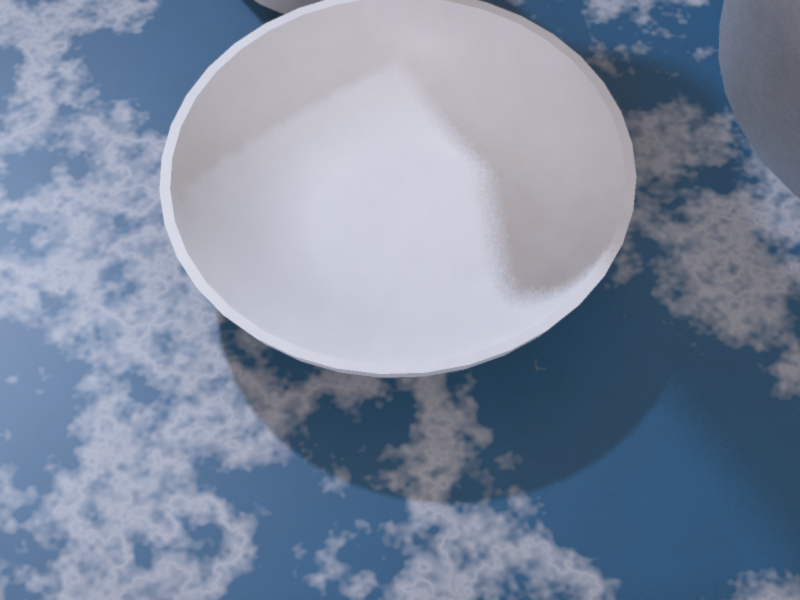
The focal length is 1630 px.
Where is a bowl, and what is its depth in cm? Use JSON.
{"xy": [397, 184], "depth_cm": 49.5}
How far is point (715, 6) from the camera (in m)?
0.536
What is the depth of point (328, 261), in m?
0.480
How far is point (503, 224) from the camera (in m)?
0.486
